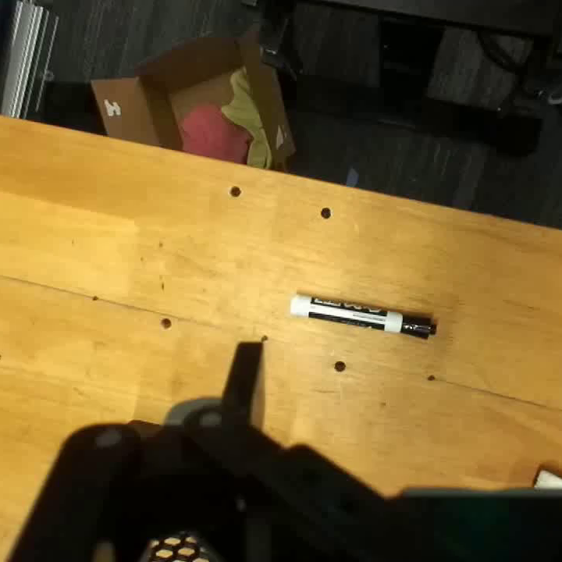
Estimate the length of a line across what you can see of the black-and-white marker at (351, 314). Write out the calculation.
True size ~ 12.0 cm
Opposite edges: (290, 304), (435, 328)
Size in the image = sqrt((435 - 290)**2 + (328 - 304)**2) = 147 px
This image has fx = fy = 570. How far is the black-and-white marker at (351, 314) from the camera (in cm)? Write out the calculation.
Distance = focal length * true size / size in the image = 570 * 12.0 / 147 = 46.5 cm
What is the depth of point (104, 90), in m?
1.117
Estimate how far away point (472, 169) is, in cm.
131.6
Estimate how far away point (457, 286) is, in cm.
47.2
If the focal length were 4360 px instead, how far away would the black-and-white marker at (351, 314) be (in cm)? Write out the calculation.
Distance = focal length * true size / size in the image = 4360 * 12.0 / 147 = 355.9 cm
